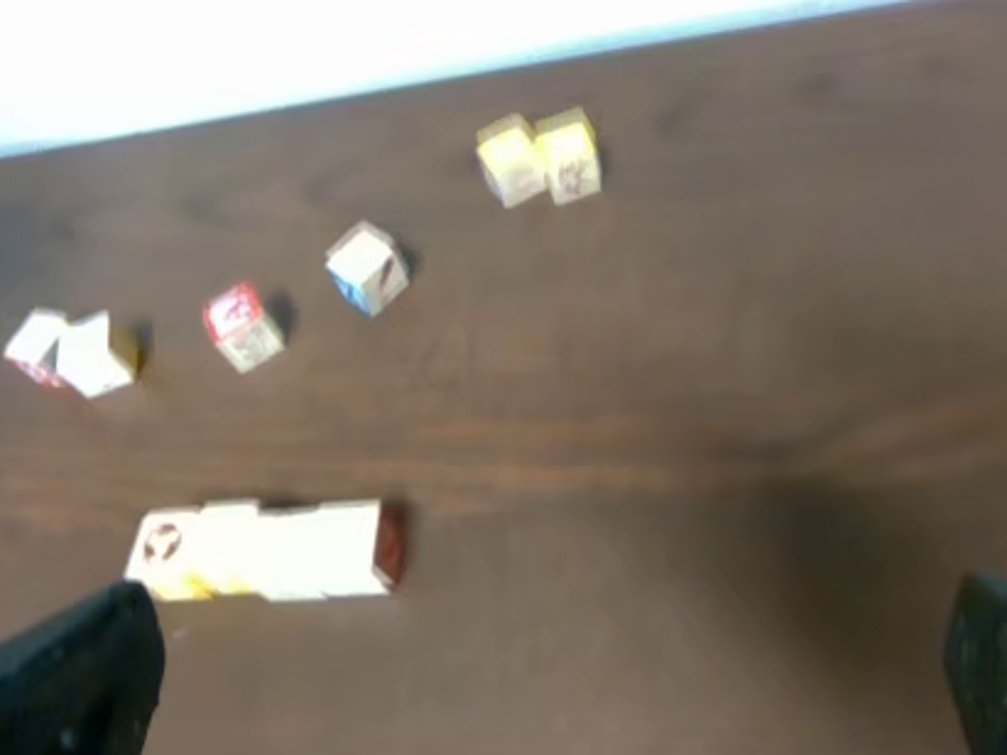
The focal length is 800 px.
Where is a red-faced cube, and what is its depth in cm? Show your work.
Position in the image: (241, 329)
Endpoints: (220, 294), (261, 361)
Size in the image = √((261 - 220)² + (361 - 294)²) = 79 px
True size ≈ 4.4 cm
Depth = focal length × true size / size in the image = 800 × 4.4 / 79 = 44.6 cm
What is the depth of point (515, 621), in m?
0.34
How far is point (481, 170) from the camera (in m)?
0.51
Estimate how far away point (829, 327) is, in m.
0.39
